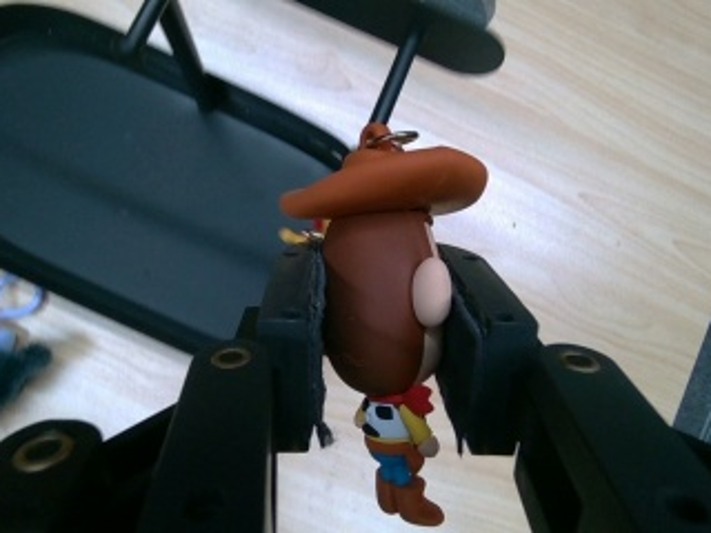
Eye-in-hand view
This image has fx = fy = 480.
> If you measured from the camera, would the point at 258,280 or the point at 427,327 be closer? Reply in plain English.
The nearer one is the point at 427,327.
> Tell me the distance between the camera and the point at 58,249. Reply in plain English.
I'd say 29.0 centimetres.
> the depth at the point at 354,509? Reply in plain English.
Estimated at 30.7 centimetres.
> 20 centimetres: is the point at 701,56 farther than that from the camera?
yes
